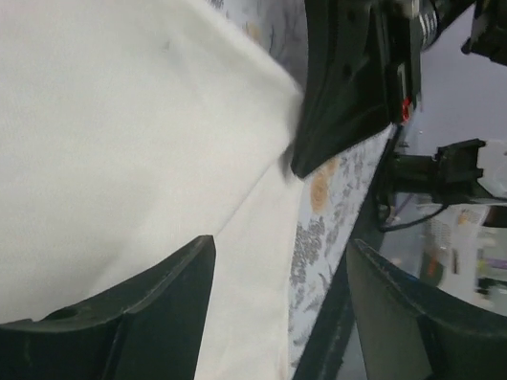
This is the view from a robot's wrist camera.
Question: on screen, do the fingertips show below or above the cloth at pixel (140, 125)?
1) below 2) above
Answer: 1

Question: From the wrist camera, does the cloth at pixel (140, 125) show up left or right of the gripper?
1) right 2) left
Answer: 2

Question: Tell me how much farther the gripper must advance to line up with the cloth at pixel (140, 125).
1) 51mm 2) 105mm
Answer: 1

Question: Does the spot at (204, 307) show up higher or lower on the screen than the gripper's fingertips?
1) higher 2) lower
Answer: 2

